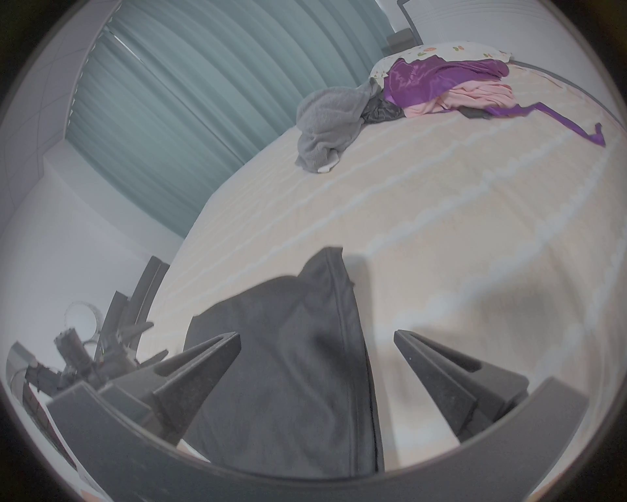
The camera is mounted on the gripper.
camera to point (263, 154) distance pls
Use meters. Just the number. 0.891
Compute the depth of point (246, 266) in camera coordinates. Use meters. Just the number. 0.281
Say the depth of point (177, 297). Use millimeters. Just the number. 449
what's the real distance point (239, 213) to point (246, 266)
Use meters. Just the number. 0.251
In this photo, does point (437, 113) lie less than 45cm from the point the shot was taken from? Yes
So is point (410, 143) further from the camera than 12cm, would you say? Yes
